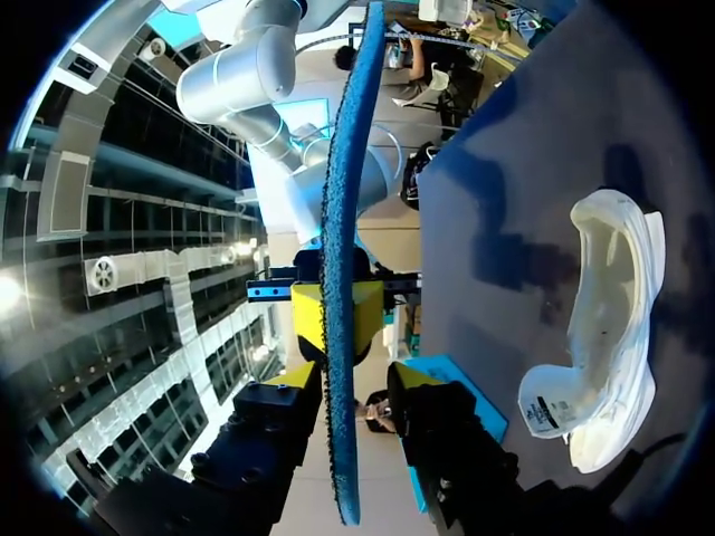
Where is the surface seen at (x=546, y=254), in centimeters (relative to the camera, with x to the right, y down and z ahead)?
(28.6, -3.0, 26.7)

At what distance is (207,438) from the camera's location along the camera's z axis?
3.493 metres

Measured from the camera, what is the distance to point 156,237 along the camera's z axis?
131.15 inches

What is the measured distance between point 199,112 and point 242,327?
642.8 centimetres

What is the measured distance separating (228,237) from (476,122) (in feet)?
20.923

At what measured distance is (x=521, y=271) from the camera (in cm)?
33.4

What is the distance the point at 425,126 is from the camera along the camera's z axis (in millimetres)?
1803

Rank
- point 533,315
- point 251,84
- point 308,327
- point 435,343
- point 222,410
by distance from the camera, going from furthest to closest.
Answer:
point 222,410 → point 435,343 → point 533,315 → point 251,84 → point 308,327

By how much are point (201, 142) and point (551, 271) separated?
5.988m

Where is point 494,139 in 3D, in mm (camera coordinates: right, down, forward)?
(276, -268, 354)

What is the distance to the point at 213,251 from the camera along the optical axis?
4.778 meters

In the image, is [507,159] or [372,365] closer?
[507,159]

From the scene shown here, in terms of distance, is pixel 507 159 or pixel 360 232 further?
pixel 360 232

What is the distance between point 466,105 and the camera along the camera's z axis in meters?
1.461

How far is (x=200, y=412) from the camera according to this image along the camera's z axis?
12.253 feet

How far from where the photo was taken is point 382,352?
2.633 meters

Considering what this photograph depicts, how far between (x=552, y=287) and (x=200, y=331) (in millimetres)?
5493

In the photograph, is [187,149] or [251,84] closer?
[251,84]

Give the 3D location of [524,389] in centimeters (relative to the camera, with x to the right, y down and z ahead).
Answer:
(12.8, 8.7, 12.9)

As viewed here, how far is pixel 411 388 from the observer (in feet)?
0.272

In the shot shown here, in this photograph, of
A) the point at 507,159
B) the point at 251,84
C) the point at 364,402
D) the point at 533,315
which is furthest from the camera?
the point at 364,402

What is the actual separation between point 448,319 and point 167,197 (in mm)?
5402

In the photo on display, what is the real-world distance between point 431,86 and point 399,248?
1.534 metres
